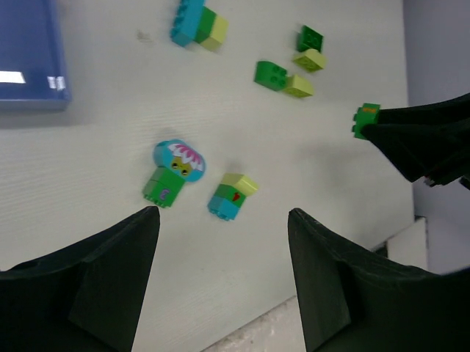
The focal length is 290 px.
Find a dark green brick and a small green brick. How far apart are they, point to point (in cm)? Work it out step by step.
Dark green brick: at (208, 18), depth ≈ 35.5 cm
Small green brick: at (225, 191), depth ≈ 39.4 cm
Offset in the image plane ≈ 21.7 cm
Depth offset = 39.4 - 35.5 = 3.9 cm
Distance = √(offset in the image plane² + depth offset²) = √(21.7² + 3.9²) = 22.0 cm
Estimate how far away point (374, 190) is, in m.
0.626
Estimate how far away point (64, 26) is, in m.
0.301
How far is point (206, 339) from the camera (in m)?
0.423
